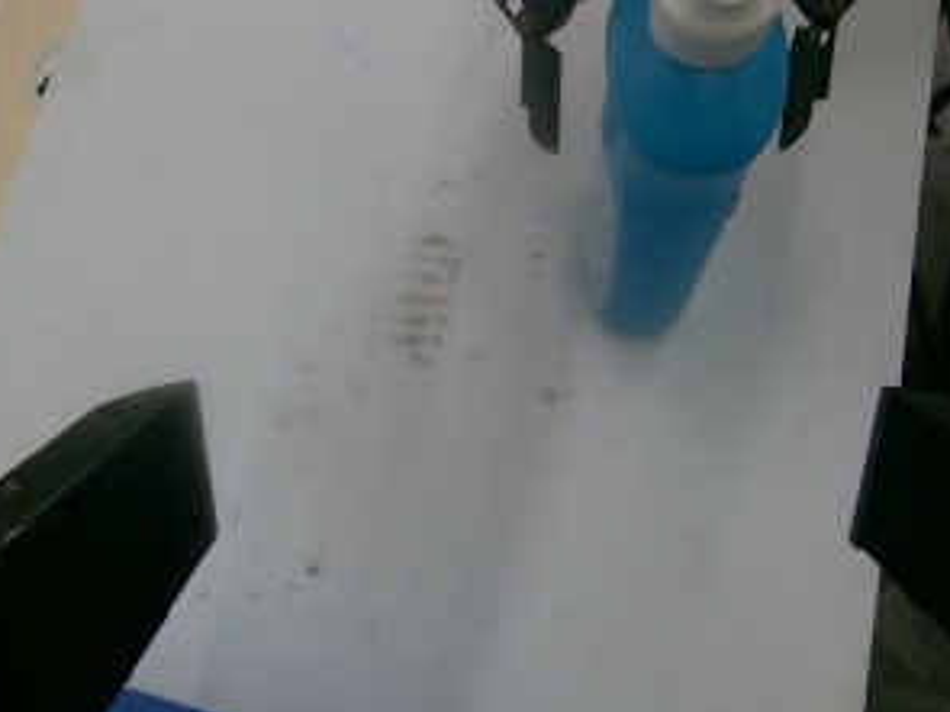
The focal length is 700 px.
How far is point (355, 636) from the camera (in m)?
0.335
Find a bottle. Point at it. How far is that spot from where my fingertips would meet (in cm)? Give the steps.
Where the fingertips would meet: at (520, 433), depth ≈ 11.4 cm
Bottle: at (693, 49), depth ≈ 18.2 cm
Ahead = object depth - fingertip depth = 18.2 - 11.4 = 6.8 cm
Right of the fingertips ≈ 5.1 cm
Down from the fingertips ≈ -9.6 cm
Total distance = sqrt(ahead^2 + right^2 + down^2) = sqrt(6.8^2 + 5.1^2 + (-9.6)^2) = 12.8 cm
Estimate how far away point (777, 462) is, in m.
0.332
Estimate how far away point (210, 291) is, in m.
0.387
